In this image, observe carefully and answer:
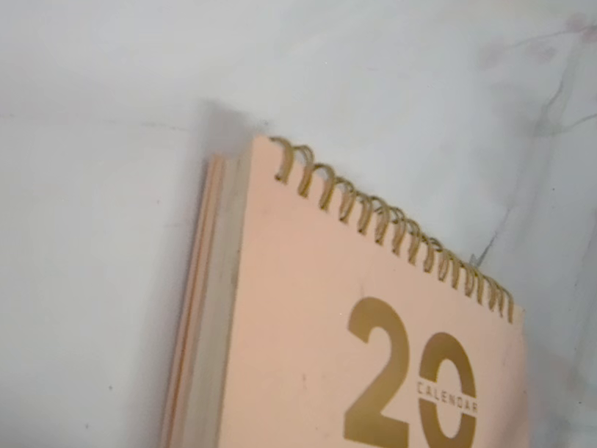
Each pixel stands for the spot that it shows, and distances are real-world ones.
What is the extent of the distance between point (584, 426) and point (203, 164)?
1.027 ft

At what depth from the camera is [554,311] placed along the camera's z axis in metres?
0.32

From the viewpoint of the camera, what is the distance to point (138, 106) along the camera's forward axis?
104 mm

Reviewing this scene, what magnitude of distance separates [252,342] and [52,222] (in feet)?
0.15

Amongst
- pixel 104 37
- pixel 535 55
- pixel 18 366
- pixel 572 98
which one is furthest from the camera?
pixel 572 98

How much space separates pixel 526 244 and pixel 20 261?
0.869ft

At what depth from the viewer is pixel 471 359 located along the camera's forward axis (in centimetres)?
17.3

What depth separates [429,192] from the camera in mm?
214

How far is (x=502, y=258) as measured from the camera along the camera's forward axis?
0.27 m

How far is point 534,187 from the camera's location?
313 millimetres

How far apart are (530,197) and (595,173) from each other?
13.7 cm

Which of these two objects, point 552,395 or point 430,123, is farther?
point 552,395

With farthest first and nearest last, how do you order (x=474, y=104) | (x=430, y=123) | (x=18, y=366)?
(x=474, y=104) > (x=430, y=123) > (x=18, y=366)

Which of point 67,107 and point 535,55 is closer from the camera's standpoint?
point 67,107

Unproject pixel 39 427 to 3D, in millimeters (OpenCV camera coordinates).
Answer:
(-44, 34, 76)

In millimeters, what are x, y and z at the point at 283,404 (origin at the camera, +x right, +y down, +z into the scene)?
(-3, 35, 103)

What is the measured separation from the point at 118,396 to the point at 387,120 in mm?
136

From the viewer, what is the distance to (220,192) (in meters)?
0.11

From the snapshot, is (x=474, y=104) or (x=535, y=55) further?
(x=535, y=55)

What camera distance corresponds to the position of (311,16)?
0.16 metres

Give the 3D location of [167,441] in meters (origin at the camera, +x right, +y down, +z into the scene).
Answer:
(-0.026, 0.042, 0.097)

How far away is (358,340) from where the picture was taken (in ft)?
0.42

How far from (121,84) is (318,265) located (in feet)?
0.19
